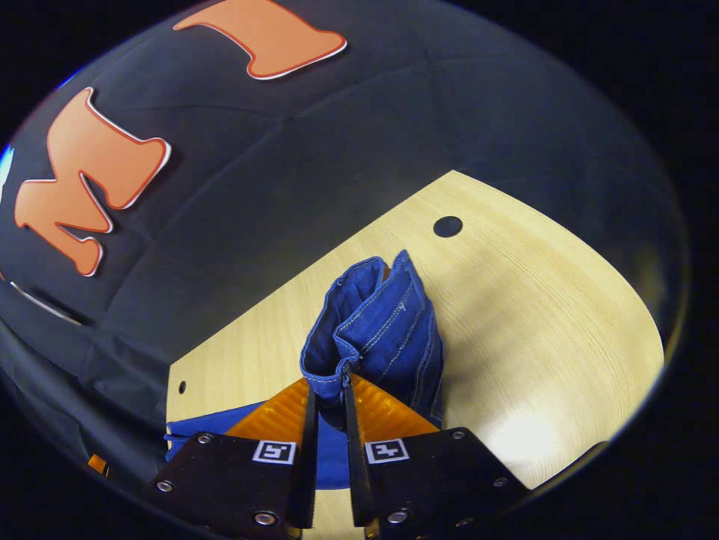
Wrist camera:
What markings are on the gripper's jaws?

Black and white square tags

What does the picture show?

A gripper with orange fingers is at a piece of blue denim clothing on a light wooden table, with orange letters on a dark cloth beyond.

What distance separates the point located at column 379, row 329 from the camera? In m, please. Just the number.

0.158

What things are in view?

Blue denim, a wooden table, gripper jaws, dark cloth, orange letters

